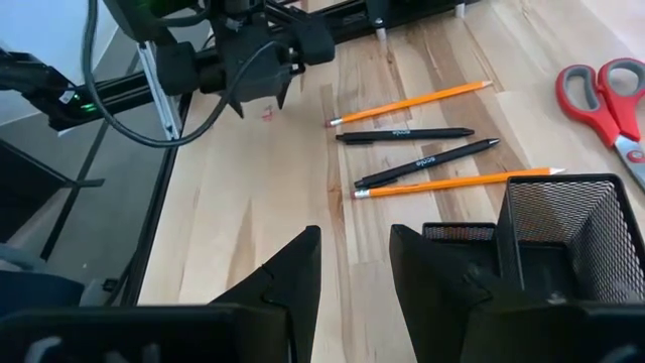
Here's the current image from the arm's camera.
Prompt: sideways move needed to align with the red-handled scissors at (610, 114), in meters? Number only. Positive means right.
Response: 0.24

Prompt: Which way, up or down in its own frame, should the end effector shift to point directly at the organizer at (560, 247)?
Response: down

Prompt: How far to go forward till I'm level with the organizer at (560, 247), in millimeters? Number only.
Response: 120

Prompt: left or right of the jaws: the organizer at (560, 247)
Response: right

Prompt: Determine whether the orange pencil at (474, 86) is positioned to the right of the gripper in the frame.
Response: yes

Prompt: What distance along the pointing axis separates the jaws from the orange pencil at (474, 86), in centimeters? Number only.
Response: 28

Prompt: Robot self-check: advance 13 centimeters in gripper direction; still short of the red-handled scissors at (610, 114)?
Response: yes

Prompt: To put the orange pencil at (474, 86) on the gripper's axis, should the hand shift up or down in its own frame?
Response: up

